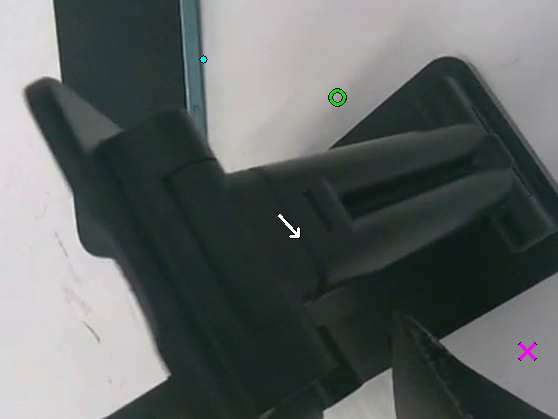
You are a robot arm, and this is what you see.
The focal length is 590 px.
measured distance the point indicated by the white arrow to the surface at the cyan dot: 0.15 meters
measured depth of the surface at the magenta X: 0.17 meters
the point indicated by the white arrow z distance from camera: 0.10 meters
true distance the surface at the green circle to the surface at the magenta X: 0.10 meters
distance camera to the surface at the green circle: 0.20 meters
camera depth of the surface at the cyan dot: 0.23 meters
